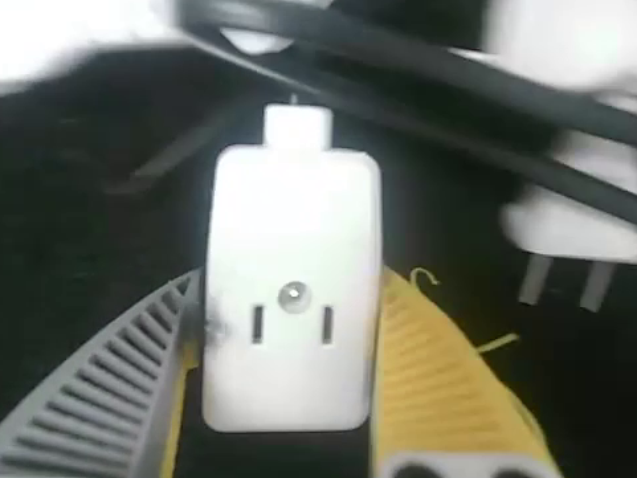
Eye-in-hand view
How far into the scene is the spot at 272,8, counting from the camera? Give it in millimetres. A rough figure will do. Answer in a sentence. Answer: The spot at 272,8 appears at a camera distance of 105 mm.
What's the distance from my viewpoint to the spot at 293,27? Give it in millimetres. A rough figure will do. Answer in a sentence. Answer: Looking through the camera, the spot at 293,27 is about 105 mm away.
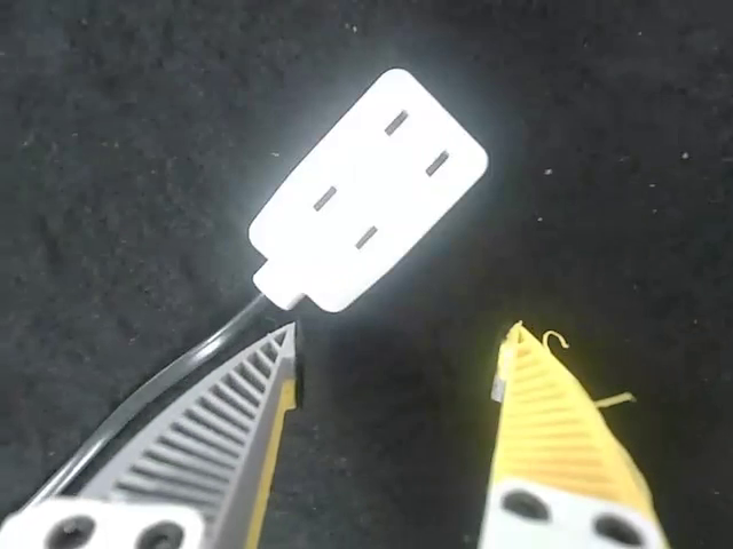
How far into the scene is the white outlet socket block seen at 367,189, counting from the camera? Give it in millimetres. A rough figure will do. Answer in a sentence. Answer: The white outlet socket block seen at 367,189 appears at a camera distance of 119 mm.
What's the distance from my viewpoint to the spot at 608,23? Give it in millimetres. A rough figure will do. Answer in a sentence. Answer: Looking through the camera, the spot at 608,23 is about 133 mm away.
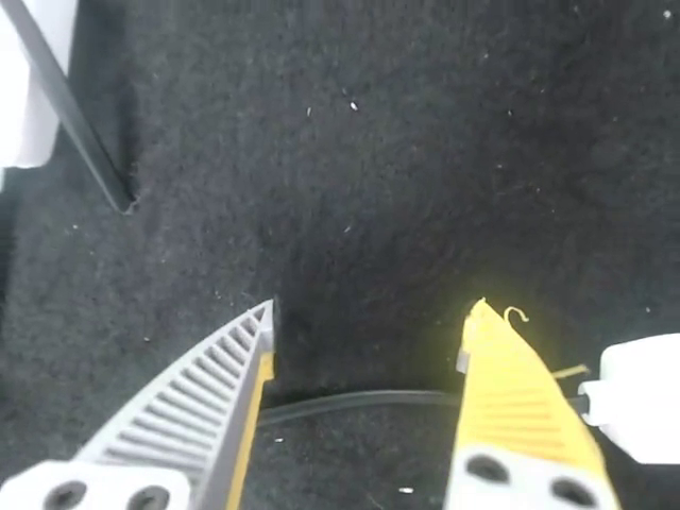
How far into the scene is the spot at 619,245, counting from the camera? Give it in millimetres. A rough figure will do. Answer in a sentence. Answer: The spot at 619,245 appears at a camera distance of 132 mm.
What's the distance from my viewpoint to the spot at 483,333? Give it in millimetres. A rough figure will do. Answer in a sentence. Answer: Looking through the camera, the spot at 483,333 is about 111 mm away.
